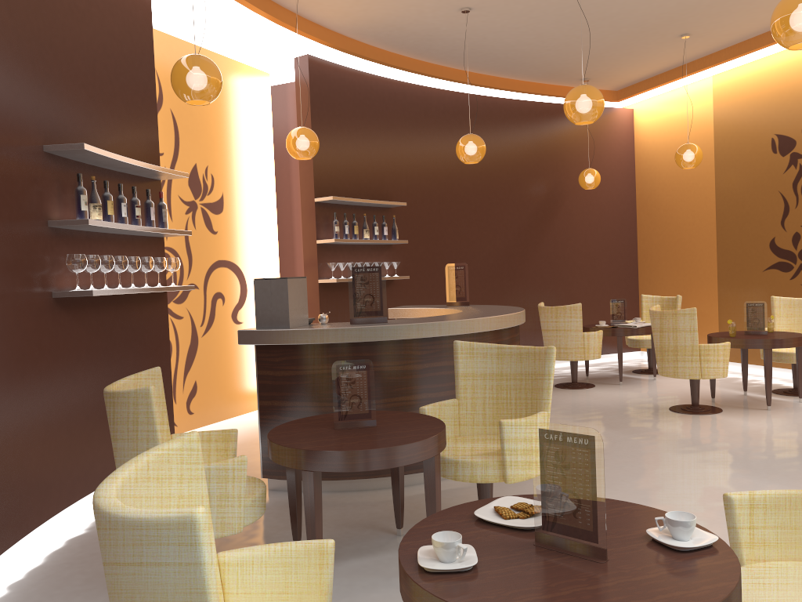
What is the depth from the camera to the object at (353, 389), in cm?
342.9
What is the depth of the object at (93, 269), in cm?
436.6
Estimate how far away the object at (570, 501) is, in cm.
181.8
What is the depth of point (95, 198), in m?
4.41
